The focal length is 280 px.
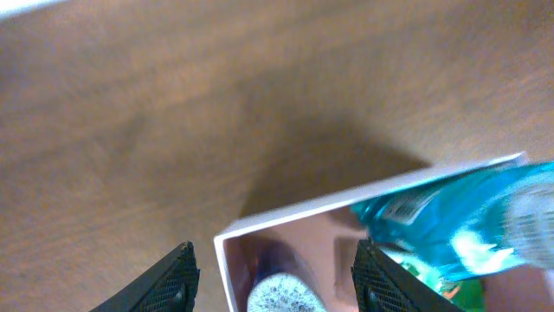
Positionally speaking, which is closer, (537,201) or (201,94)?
(537,201)

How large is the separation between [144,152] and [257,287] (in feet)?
0.588

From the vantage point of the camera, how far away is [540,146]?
0.860 ft

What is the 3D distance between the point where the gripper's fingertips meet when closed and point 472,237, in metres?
0.088

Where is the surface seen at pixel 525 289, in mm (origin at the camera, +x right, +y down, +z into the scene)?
(168, 90, 189)

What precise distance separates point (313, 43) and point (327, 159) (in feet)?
0.380

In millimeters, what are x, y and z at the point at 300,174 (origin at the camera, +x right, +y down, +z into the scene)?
(21, 17, 263)

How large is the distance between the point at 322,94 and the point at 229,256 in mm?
170

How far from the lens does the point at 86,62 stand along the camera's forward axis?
0.924 ft

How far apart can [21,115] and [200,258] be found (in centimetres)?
22.8

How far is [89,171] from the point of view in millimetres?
267

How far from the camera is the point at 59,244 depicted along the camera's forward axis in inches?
10.22

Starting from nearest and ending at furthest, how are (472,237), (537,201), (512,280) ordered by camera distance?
(537,201), (472,237), (512,280)

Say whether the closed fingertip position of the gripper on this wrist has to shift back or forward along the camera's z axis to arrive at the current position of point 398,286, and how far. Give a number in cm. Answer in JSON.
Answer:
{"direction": "back", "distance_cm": 3.1}

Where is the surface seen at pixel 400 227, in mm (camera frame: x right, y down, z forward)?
(75, 43, 171)

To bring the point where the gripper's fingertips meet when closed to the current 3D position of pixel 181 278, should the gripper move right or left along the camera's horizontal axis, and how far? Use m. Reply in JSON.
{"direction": "left", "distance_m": 0.027}

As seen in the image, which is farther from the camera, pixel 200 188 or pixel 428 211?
pixel 200 188

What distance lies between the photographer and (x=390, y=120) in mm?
268

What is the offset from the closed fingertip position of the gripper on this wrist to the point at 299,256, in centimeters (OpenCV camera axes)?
(2.1, 5.7, 15.8)

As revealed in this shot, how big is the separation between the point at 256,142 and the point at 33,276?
0.240m

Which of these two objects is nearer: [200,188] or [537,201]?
[537,201]

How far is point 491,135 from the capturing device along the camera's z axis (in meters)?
0.264

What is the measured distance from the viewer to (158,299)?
67mm

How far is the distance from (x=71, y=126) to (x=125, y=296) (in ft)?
0.914

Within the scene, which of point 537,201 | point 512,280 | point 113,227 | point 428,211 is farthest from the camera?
point 113,227

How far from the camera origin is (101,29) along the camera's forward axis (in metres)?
0.286

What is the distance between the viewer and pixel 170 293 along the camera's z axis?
0.074 m
